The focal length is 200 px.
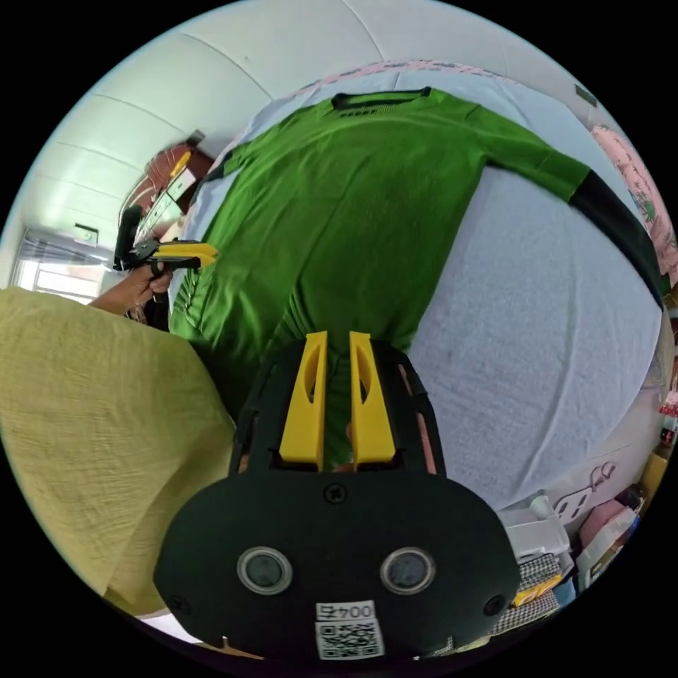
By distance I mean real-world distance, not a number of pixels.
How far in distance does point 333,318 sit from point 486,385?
16.3 centimetres

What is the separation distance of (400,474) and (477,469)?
16.9 centimetres

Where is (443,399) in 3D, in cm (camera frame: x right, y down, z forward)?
(9.5, 5.3, 15.9)

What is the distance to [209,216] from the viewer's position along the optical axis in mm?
373

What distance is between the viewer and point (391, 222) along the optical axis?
185 mm

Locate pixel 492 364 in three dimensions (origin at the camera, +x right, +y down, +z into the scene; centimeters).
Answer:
(13.9, 2.0, 14.4)

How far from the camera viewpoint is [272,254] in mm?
250

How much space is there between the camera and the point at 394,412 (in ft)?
0.236

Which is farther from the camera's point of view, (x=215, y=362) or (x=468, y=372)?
(x=215, y=362)

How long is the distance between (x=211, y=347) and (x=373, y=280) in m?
0.281

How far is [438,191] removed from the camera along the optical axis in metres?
0.163

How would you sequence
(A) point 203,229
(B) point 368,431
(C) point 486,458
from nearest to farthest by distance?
(B) point 368,431 < (C) point 486,458 < (A) point 203,229

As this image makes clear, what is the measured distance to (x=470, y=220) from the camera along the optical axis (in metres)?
0.156

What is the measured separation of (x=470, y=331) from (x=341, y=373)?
0.425ft

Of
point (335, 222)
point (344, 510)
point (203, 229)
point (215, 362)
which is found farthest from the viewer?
point (203, 229)

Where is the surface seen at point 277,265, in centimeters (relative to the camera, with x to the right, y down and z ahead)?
(-8.1, -10.1, 24.3)

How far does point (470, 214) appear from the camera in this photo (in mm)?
156

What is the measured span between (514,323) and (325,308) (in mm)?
190

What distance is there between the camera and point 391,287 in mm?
181

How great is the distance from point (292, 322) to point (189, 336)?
0.270m

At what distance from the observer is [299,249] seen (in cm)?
23.1

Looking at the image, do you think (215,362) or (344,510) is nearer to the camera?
(344,510)

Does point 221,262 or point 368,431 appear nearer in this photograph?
point 368,431
